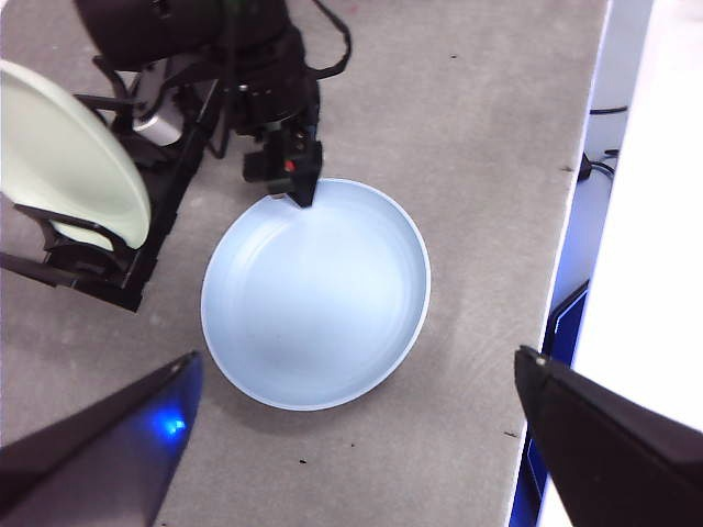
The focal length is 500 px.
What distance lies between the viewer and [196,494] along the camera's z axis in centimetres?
40.6

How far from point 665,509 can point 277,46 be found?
0.334m

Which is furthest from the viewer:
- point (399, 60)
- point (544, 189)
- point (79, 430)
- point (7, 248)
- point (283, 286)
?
point (7, 248)

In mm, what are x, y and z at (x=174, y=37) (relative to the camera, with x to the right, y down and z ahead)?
(-110, -135, 298)

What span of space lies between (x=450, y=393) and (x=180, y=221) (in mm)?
312

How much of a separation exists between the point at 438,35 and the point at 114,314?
41.7 cm

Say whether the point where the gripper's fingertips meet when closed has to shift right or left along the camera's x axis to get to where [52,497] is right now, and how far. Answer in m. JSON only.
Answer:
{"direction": "left", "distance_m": 0.047}

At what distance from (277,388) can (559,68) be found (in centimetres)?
37.1

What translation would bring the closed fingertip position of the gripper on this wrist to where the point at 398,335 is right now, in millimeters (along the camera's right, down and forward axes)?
(31, 30, 264)

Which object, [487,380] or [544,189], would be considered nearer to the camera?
[487,380]

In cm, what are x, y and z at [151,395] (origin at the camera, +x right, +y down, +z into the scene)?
(-4.3, 2.7, 10.3)

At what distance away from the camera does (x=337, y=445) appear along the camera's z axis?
38.9 centimetres

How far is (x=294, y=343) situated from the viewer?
425mm

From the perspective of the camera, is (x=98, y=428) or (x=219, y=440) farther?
(x=219, y=440)

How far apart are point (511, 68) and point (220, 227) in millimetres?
312

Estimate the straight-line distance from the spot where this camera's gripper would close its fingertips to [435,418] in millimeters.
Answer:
266

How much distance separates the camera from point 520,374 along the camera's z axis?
13.0 centimetres

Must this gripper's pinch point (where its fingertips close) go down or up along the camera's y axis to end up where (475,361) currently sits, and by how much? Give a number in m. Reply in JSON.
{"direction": "down", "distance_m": 0.048}

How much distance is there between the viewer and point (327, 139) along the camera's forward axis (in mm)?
486

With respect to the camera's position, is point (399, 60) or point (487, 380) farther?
point (399, 60)

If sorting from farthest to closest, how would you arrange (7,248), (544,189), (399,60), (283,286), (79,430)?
1. (7,248)
2. (399,60)
3. (283,286)
4. (544,189)
5. (79,430)

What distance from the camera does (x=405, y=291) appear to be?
407mm

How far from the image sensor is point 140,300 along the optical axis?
480 mm

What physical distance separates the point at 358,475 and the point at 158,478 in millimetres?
297

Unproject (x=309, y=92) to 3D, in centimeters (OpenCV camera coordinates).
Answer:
(-3.9, -13.2, 38.5)

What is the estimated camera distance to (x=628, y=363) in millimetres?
359

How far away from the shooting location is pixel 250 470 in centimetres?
40.1
